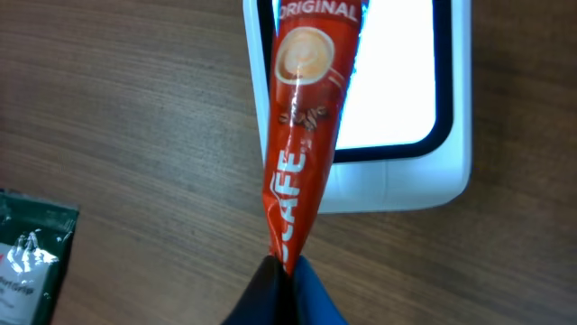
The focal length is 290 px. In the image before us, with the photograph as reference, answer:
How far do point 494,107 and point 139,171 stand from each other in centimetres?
24.8

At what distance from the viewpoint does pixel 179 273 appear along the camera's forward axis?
207 mm

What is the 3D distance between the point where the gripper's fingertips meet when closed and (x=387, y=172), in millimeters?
60

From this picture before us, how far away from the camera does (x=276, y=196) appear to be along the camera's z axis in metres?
0.082

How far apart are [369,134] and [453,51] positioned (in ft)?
0.143

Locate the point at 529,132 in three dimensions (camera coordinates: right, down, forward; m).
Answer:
(0.141, -0.017, 0.167)

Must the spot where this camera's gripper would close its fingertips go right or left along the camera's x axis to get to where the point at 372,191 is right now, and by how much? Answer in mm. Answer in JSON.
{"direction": "right", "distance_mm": 38}

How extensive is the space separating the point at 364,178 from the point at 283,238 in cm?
5.9

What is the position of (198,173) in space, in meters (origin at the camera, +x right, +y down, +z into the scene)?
(-0.064, 0.009, 0.214)

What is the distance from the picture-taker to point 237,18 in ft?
0.736

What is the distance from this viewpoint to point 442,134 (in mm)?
117

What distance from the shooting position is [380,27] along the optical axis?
0.114 metres

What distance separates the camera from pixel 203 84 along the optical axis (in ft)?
0.733

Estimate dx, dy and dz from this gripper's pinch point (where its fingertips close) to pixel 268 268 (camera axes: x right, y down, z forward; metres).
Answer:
(-0.005, -0.005, -0.014)

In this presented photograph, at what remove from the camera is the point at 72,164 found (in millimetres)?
243

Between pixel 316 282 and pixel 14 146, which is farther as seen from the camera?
pixel 14 146

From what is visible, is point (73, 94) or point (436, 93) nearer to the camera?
point (436, 93)

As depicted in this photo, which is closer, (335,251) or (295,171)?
(295,171)

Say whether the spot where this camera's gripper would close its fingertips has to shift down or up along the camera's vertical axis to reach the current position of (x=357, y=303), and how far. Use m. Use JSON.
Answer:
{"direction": "down", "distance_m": 0.051}

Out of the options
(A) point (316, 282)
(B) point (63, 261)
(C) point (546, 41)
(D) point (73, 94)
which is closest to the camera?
(A) point (316, 282)

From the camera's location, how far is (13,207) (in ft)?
0.812

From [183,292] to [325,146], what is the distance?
0.581ft

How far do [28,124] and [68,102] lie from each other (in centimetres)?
4.7

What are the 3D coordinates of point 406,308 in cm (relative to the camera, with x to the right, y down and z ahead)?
(7.1, 8.6, 17.0)

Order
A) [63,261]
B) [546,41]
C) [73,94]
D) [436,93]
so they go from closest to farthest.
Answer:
[436,93]
[546,41]
[63,261]
[73,94]

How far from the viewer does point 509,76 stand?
17.4 cm

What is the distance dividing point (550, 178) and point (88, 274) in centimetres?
31.8
